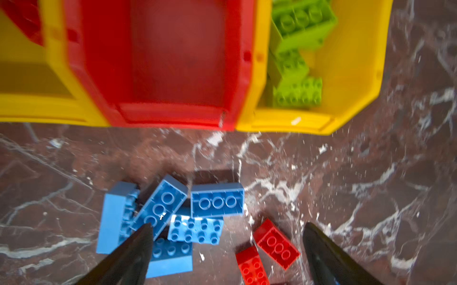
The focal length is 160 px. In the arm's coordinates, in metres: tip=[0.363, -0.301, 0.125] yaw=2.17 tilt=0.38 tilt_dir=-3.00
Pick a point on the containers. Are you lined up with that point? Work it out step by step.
Containers: pixel (173, 116)
Where the gripper would land: (210, 171)
Gap right in the picture ≈ -0.038 m
Gap up in the picture ≈ 0.066 m
Picture right, in the arm's axes = (cos(yaw), sin(yaw)) = (cos(2.17), sin(2.17)) = (-0.564, 0.826)
Picture up, in the arm's axes = (-sin(yaw), cos(yaw)) = (-0.826, -0.564)
Move = gap right × picture right + gap up × picture up = -0.038 × (-0.564, 0.826) + 0.066 × (-0.826, -0.564) = (-0.033, -0.069) m
Target = tip + move = (0.363, -0.301) + (-0.033, -0.069) = (0.330, -0.370) m
Length of the move = √((-0.033)² + (-0.069)²) = 0.076 m
Lined up (within 0.02 m)? 0.076 ≥ 0.02, so no
